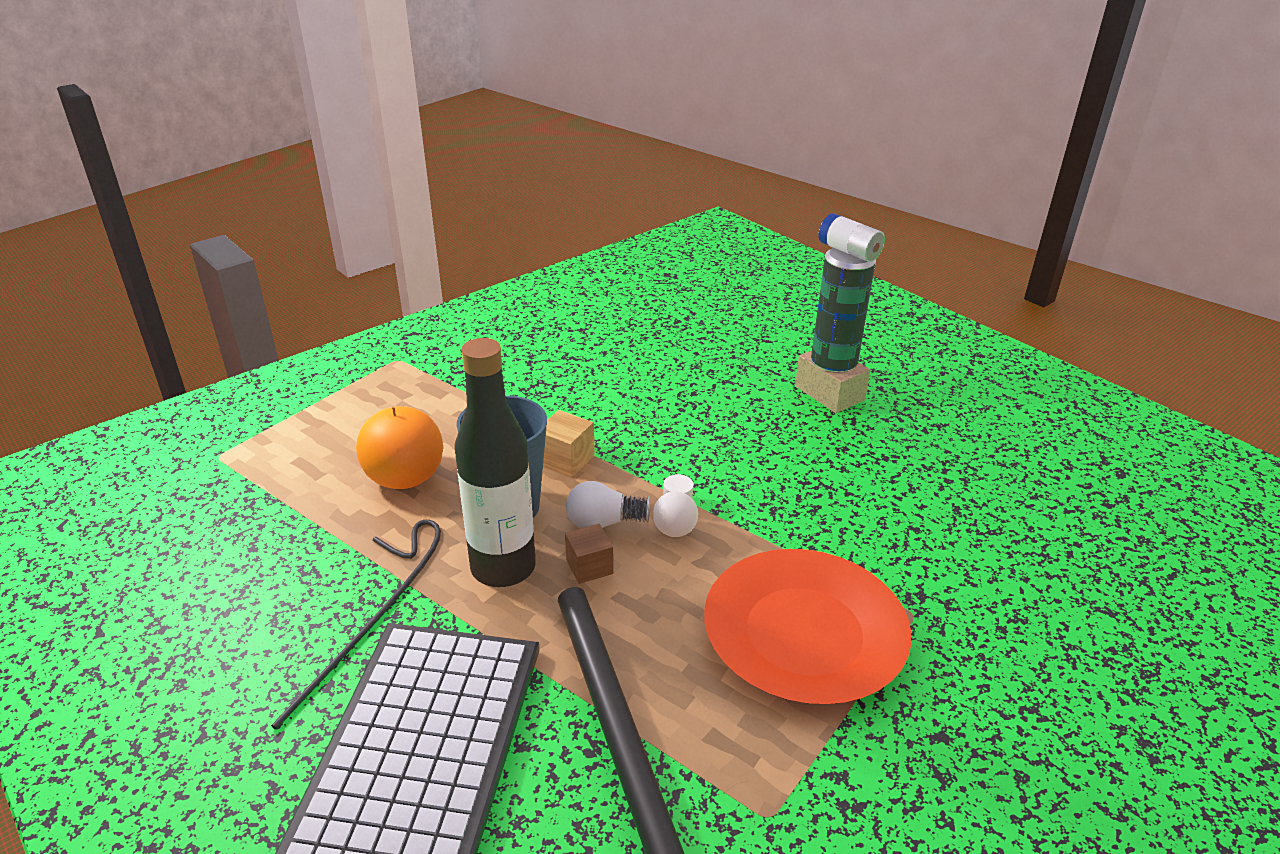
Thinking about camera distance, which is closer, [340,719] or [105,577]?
[340,719]

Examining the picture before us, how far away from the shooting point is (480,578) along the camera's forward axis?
85.0 centimetres

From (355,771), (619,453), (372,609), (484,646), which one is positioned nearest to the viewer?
(355,771)

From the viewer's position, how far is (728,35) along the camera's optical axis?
3.963 metres

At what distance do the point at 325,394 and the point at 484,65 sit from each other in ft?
14.214

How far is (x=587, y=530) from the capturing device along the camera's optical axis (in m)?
0.861

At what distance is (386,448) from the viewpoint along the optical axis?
2.977 feet

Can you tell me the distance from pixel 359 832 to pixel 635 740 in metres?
0.198

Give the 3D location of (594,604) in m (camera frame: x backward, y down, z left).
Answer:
(-0.834, 0.155, 0.040)

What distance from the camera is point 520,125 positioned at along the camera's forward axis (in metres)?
4.586

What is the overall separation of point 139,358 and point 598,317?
85.31 inches

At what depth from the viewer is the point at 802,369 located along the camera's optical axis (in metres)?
1.096

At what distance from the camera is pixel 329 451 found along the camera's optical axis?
1.006 metres

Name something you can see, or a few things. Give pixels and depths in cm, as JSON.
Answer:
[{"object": "battery", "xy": [851, 237], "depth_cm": 97.8}, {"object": "cube", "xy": [589, 553], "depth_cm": 83.7}]

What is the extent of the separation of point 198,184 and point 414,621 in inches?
146.58

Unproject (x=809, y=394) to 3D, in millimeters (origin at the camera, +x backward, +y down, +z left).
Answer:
(-1100, -38, -196)

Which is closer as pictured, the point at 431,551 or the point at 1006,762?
the point at 1006,762

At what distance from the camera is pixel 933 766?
70.7cm
